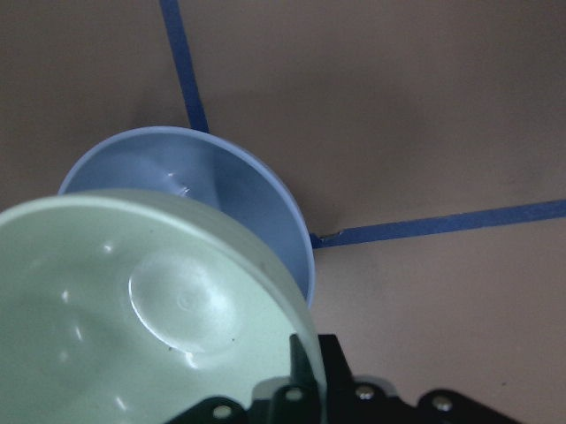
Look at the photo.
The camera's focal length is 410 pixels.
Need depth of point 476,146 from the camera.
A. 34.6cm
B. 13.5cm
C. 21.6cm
C.
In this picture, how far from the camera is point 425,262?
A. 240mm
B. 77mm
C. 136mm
A.
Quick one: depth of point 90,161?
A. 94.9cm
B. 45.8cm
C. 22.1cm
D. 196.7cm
C.
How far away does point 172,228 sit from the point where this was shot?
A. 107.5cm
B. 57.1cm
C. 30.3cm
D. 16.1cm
D.
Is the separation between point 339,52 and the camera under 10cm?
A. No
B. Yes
A.
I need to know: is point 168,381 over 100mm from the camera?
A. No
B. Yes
B.
